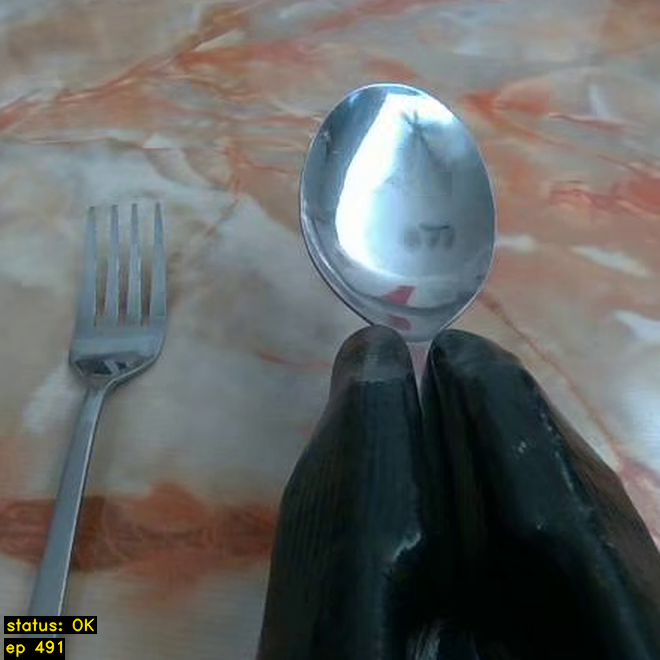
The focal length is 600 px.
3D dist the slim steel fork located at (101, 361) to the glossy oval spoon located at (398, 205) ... 8 cm
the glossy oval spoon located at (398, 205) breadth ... 5 cm
